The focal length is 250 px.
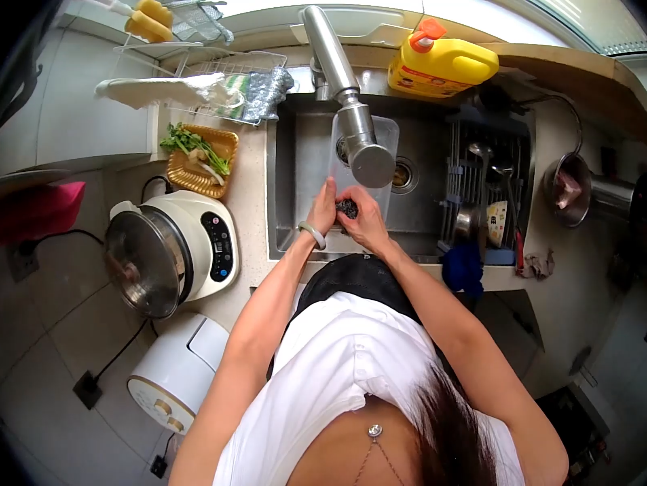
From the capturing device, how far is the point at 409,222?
0.732 m

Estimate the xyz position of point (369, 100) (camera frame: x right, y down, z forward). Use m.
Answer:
(0.219, -0.722, 1.093)

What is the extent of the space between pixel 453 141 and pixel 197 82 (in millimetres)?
563

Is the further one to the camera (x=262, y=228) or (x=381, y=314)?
(x=262, y=228)

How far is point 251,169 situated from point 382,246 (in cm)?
32.3

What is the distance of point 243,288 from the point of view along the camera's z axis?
0.600 m

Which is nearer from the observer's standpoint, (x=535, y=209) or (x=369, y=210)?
(x=369, y=210)

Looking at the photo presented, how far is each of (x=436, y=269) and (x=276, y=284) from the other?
36.4cm

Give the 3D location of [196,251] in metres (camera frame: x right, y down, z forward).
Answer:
(-0.267, 0.016, 0.475)

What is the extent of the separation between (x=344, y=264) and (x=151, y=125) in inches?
21.83

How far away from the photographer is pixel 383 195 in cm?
50.3

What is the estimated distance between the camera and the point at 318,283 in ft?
1.501

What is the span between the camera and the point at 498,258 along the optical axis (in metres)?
0.531

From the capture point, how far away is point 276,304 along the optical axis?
39.5 centimetres

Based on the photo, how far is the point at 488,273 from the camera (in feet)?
1.774

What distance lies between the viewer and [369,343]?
298mm

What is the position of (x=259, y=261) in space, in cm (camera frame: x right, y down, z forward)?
(-15.3, 4.2, 57.6)

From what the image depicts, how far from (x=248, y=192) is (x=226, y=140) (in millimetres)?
128

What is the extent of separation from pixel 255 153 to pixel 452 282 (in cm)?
55.0

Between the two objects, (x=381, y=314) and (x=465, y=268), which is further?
(x=465, y=268)

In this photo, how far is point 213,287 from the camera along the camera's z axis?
1.776ft
